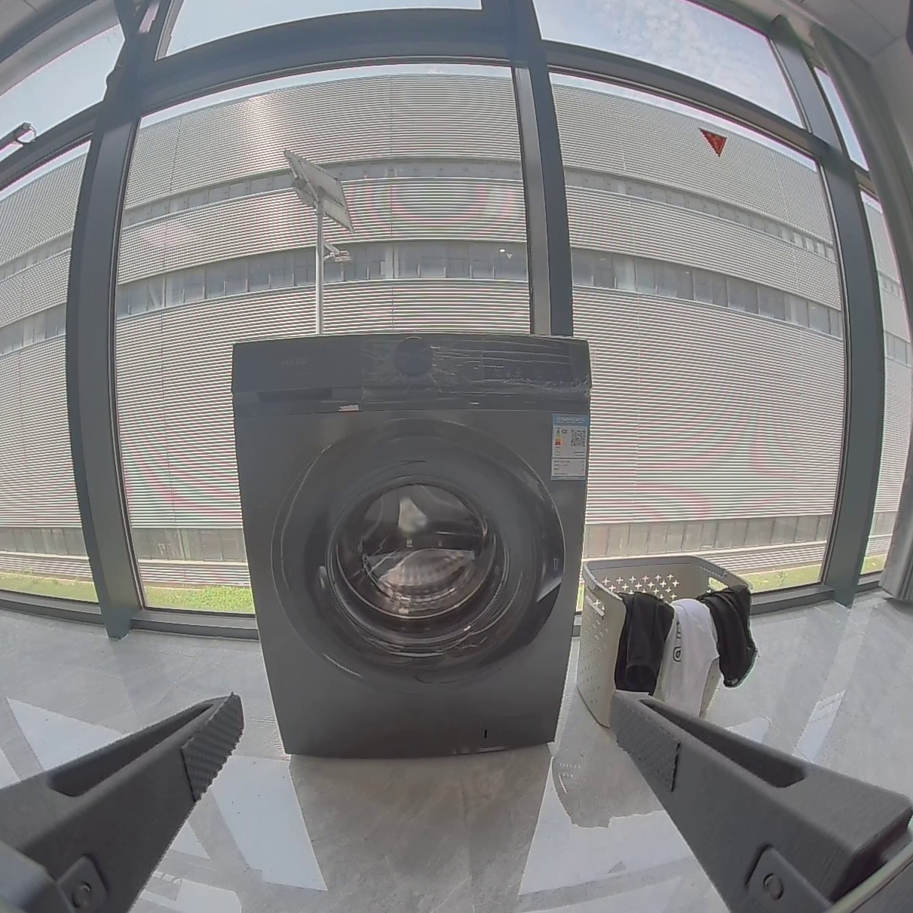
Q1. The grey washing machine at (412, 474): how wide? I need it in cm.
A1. about 58.5 cm

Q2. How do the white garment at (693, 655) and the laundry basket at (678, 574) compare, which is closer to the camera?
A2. the white garment

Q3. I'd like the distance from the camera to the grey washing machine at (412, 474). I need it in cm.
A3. about 63.2 cm

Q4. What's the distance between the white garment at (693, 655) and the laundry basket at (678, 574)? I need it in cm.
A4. about 34.0 cm

